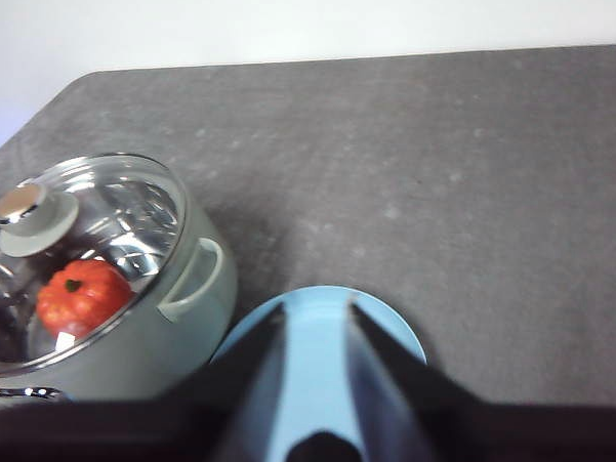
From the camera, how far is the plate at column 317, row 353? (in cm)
43.5 cm

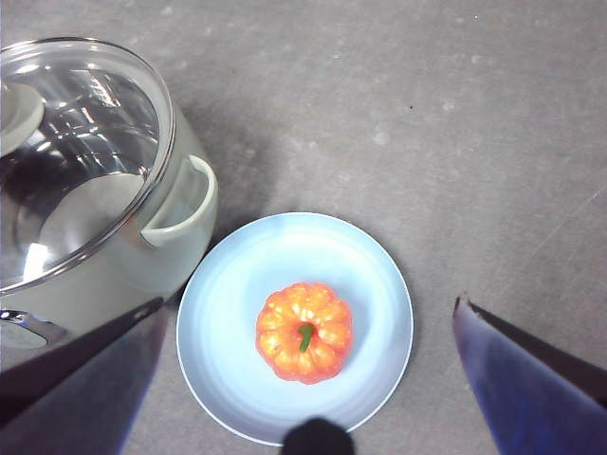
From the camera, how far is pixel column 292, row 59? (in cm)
54.0 cm

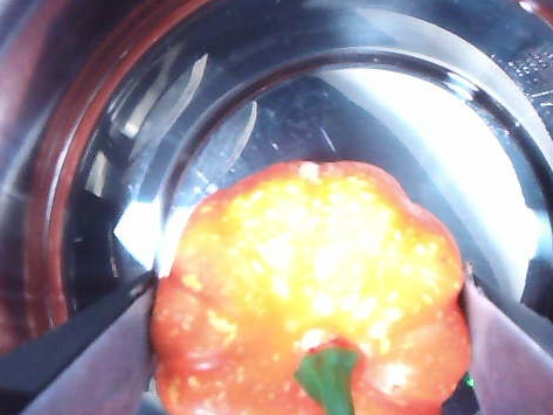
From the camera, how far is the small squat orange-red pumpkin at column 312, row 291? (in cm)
10.7 cm

